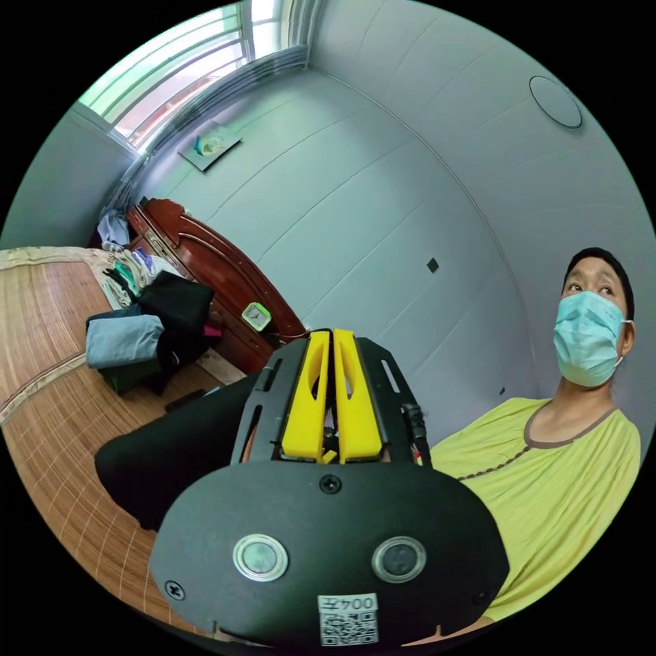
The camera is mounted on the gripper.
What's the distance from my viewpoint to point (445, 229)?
About 1.174 m from the camera.
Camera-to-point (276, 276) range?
I'd say 1.142 m.
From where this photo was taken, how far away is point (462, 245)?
1.213 m or so.
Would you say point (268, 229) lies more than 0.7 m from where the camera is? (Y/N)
Y
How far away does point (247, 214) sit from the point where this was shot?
Point (247, 214) sits about 1.058 m away.
